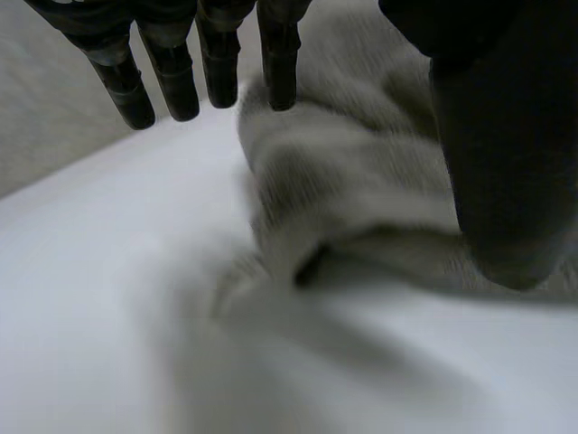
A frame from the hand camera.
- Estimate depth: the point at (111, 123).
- approx. 24.2 inches
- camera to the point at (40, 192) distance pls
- approx. 20.6 inches
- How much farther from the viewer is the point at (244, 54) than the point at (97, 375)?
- approx. 19.6 inches
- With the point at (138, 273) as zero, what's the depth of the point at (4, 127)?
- approx. 8.8 inches
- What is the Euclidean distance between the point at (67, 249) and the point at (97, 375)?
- approx. 7.1 inches
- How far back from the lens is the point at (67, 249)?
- approx. 14.2 inches
